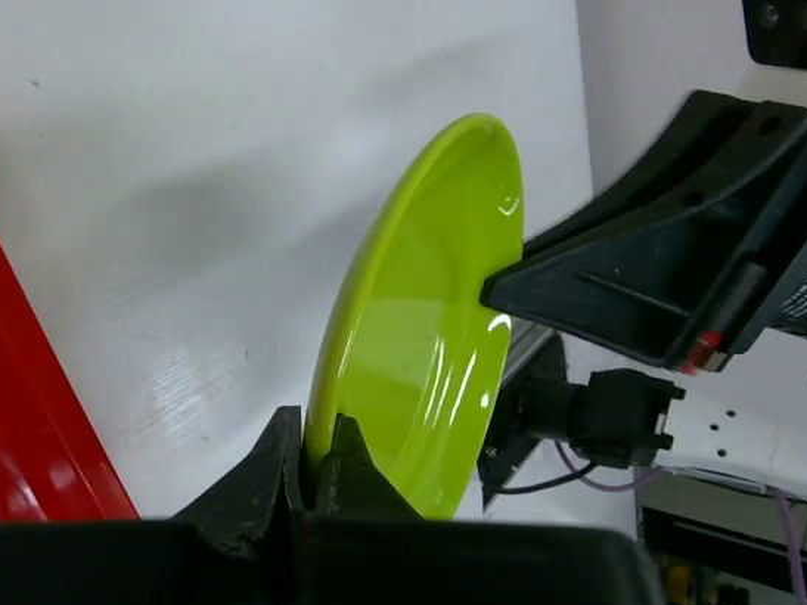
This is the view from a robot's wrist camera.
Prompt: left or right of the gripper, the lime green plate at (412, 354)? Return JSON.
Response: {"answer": "right"}

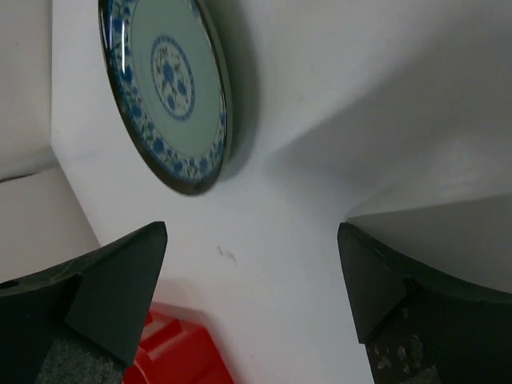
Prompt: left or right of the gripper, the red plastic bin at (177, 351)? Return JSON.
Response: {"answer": "left"}

